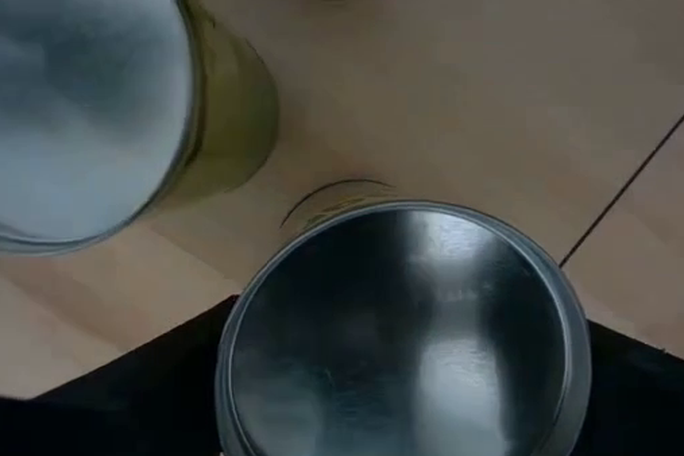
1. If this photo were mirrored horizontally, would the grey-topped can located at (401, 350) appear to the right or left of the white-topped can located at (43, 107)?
left
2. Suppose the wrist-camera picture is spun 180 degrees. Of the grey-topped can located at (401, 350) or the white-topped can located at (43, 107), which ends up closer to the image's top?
the grey-topped can
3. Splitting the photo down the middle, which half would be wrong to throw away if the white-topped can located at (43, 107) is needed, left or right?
left
